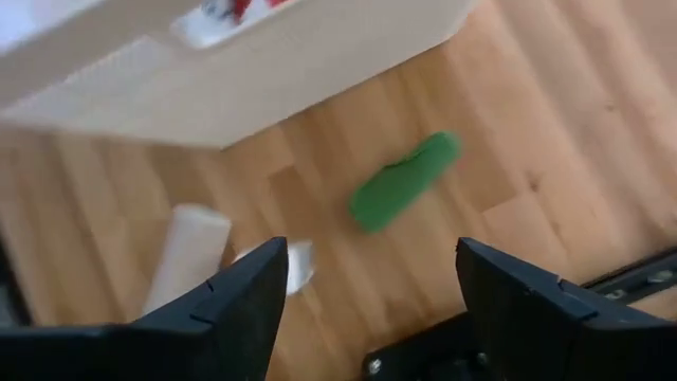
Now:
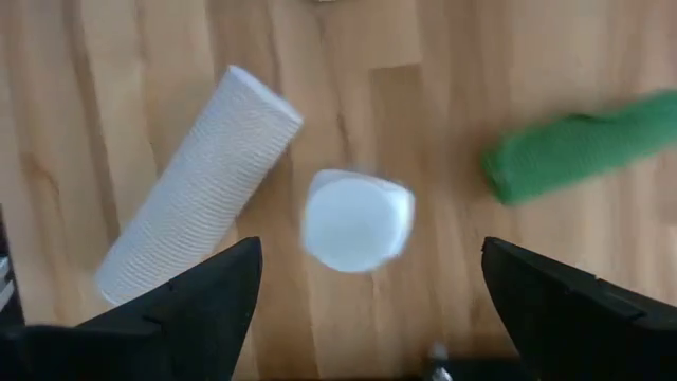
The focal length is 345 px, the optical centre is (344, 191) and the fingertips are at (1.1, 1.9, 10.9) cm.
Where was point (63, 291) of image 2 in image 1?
out of view
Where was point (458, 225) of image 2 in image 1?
[357, 257]
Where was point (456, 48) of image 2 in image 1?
[312, 147]
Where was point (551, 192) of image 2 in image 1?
[401, 214]
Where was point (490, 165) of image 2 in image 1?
[354, 212]
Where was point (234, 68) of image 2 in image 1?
[179, 207]
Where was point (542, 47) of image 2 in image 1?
[363, 129]
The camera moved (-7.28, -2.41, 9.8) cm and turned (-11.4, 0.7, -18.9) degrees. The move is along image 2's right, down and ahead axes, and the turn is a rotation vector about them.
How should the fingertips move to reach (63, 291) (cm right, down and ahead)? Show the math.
Same point in image 1: out of view, so can't triangulate
Depth by eye ≈ 24.7 cm
Right of the camera ≈ -20.4 cm
Down from the camera ≈ 7.3 cm
From the fingertips = (right, down, depth) − fingertips = (-20.4, 7.3, 24.7) − (1.1, 1.9, 10.9) = (-21.5, 5.4, 13.8) cm
Is that point where the fingertips would close? no
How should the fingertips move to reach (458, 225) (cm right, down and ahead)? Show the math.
Same point in image 1: (357, 257)
Lens distortion: small
With the camera's turn undone = (357, 257) rotated by (11.4, -0.7, 18.9) degrees = (342, 189)
Shift in x = 342 − 458 = -116 px
Pixels from centre = 342 − 344 = -2 px
Depth = (focal length × move right − pixels from centre × move ahead) / shift = (345 × (-7.28) − (-2) × 9.8) / (-116) = (-2511.6 − (-19.6)) / (-116) = -2492 / (-116) = 21.5 cm
Right of the camera = (x − centre x) × depth / focal length = (458 − 344) × 21.5 / 345 = 7.1 cm
Down from the camera = (y − centre y) × depth / focal length = (225 − 191) × 21.5 / 345 = 2.1 cm
From the fingertips = (right, down, depth) − fingertips = (7.1, 2.1, 21.5) − (1.1, 1.9, 10.9) = (6.0, 0.2, 10.6) cm
Is that point where the fingertips would close? no
